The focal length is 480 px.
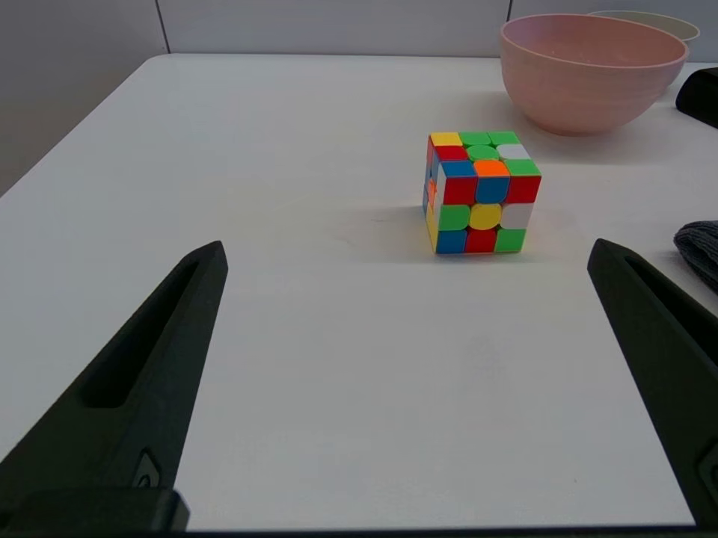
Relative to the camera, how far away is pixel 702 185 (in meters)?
0.36

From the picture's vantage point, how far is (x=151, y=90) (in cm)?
50.5

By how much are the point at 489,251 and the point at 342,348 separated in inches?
4.60

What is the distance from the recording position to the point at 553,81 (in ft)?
1.19

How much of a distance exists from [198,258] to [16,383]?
0.18 metres

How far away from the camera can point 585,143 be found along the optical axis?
41.2 centimetres

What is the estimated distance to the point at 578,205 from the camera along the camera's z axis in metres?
0.34

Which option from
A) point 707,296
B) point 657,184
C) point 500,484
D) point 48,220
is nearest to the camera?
point 500,484

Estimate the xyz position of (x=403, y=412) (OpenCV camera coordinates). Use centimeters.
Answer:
(2.0, 6.4, 21.5)

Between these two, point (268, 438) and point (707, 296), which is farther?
point (707, 296)

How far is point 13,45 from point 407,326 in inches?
24.77

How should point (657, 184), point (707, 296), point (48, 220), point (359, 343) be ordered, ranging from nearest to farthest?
point (359, 343) < point (707, 296) < point (48, 220) < point (657, 184)

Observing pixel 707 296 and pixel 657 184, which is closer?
pixel 707 296

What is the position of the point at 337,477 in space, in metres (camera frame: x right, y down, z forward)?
(-0.009, 0.084, 0.193)

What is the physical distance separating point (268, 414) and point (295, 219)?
0.494ft

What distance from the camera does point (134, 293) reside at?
27.7 centimetres

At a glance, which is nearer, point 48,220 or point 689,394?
point 689,394

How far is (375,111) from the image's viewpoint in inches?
18.27

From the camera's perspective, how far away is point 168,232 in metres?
0.32

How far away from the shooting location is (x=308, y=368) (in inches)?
9.27

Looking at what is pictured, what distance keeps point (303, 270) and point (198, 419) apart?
107 millimetres

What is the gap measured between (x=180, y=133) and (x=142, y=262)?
17.9cm

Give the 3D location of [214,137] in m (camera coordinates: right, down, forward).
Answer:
(-0.125, -0.114, 0.424)
